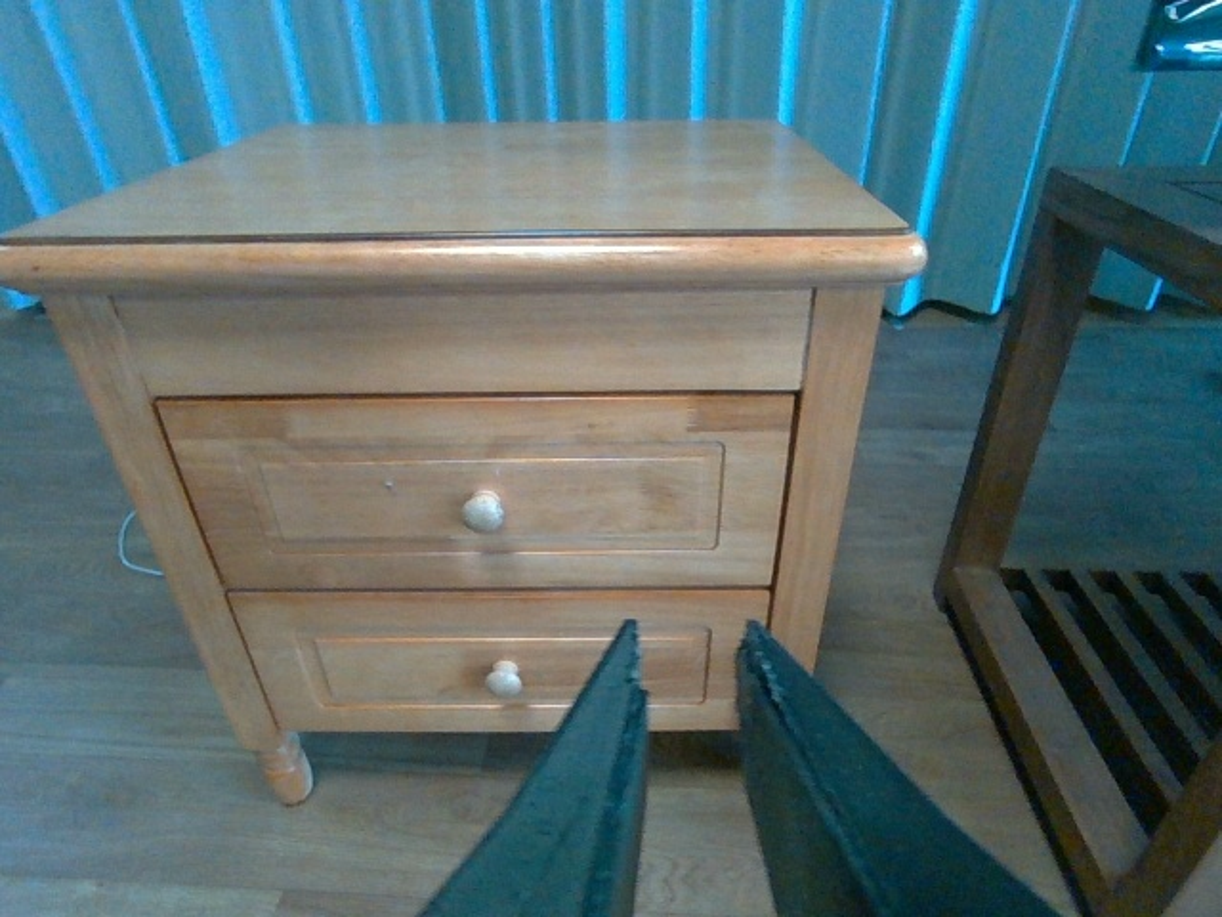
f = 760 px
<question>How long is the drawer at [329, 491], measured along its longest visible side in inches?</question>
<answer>14.5</answer>
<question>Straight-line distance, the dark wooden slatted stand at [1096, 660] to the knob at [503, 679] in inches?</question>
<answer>22.6</answer>
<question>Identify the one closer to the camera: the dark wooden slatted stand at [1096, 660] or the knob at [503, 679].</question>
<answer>knob</answer>
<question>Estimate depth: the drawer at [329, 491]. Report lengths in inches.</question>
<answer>18.5</answer>
